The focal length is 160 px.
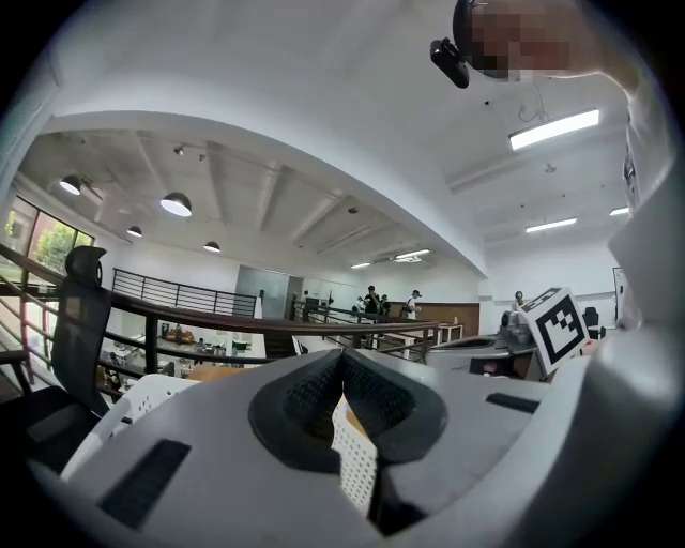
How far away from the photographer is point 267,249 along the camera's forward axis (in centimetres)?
648.1

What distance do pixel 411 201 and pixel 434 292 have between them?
4675 mm

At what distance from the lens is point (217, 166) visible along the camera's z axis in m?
2.91

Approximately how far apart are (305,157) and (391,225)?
4.00 meters

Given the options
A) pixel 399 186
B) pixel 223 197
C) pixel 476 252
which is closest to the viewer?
pixel 399 186

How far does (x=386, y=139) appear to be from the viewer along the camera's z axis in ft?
5.70

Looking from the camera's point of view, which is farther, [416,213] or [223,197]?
[223,197]

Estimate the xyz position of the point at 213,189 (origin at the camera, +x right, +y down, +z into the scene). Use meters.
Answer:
(-3.381, -2.144, 3.399)

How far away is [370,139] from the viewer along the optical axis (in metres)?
1.56

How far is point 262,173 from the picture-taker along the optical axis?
3.32 m

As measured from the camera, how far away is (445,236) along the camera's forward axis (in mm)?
2173

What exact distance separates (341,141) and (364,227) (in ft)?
12.32

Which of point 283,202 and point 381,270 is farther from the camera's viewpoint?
point 381,270

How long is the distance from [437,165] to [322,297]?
20.512 ft

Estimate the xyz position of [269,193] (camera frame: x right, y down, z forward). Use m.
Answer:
(-1.889, -2.052, 3.867)

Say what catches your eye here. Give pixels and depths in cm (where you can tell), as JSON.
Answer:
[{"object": "white ceiling", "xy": [320, 106]}, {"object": "black metal railing", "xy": [193, 316], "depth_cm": 63.9}]

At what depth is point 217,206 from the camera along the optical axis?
4.19 meters

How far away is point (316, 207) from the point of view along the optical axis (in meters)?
4.53
